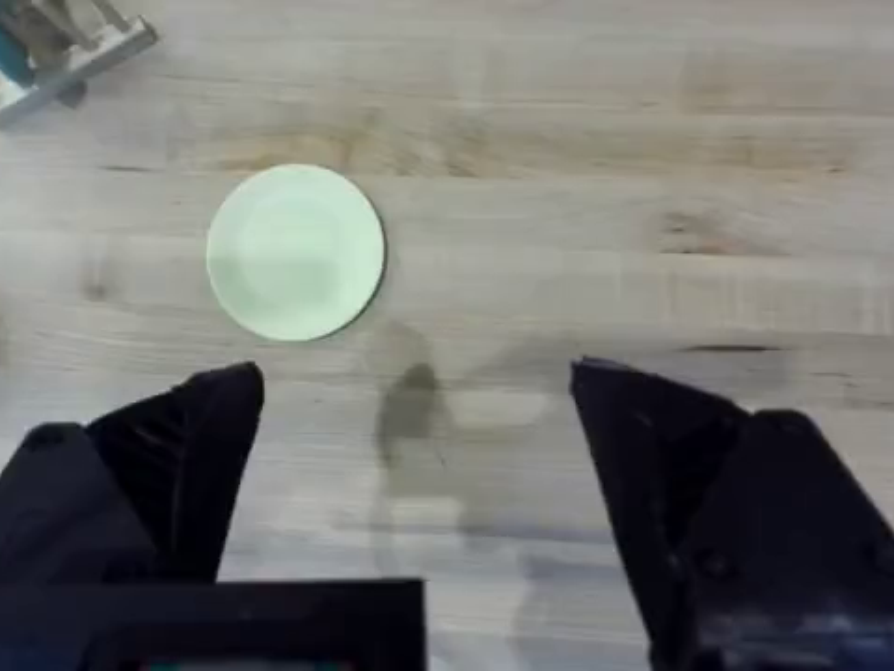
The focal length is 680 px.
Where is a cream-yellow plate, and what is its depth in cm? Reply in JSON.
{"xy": [295, 243], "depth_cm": 43.6}
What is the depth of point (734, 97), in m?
0.431
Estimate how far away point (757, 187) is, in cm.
42.4
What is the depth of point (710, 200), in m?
0.425
